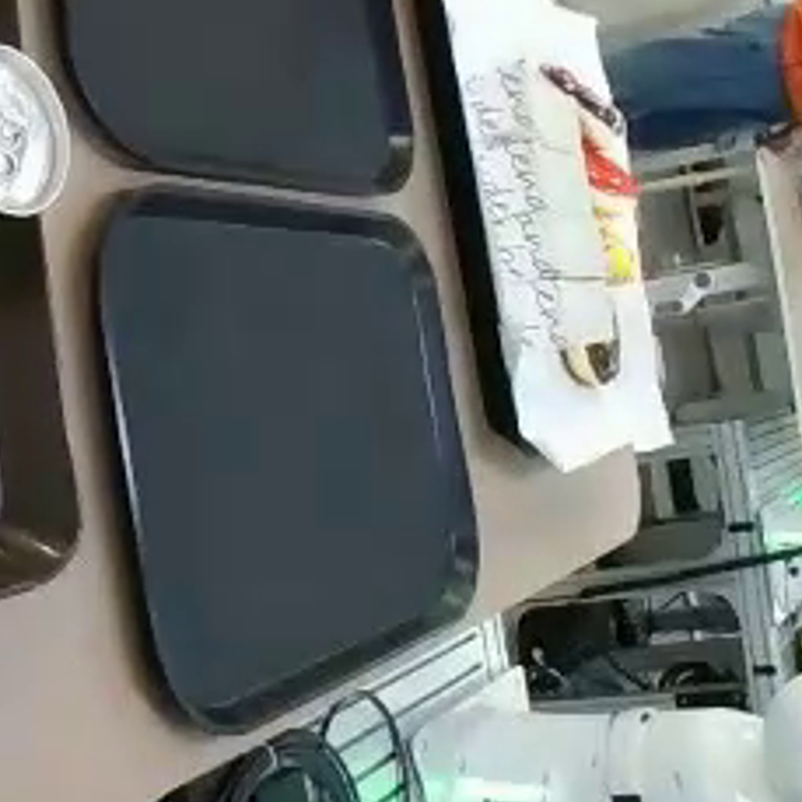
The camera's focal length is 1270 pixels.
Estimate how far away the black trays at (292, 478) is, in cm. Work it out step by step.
Physical span ≈ 26.2 cm
Edge pixels: (250, 202), (325, 687)
Span in pixels = √((325 - 250)² + (687 - 202)²) = 491 px
Depth = focal length × physical span / span in pixels = 1270 × 26.2 / 491 = 67.8 cm
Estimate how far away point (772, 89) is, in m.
2.56
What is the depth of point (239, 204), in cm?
65.4
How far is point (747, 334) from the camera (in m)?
2.45
